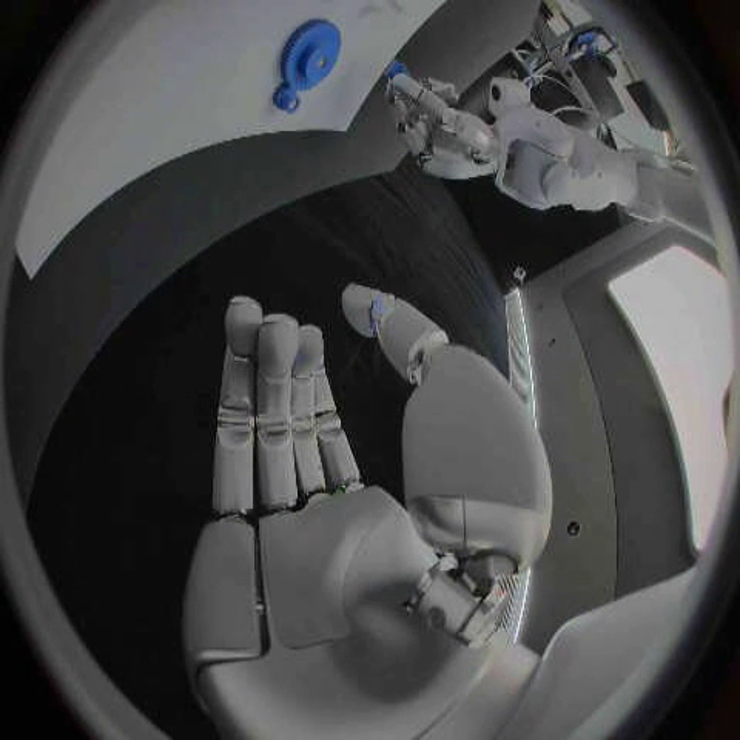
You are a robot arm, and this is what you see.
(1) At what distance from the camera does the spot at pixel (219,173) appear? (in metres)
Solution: 0.154 metres
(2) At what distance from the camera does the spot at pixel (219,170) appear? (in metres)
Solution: 0.150 metres
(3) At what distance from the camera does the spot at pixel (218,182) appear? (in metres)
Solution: 0.162 metres
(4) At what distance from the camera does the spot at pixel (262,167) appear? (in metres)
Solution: 0.203 metres
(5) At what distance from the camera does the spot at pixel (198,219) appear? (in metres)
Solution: 0.174 metres
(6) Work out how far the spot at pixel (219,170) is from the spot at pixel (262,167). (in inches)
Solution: 2.7 inches
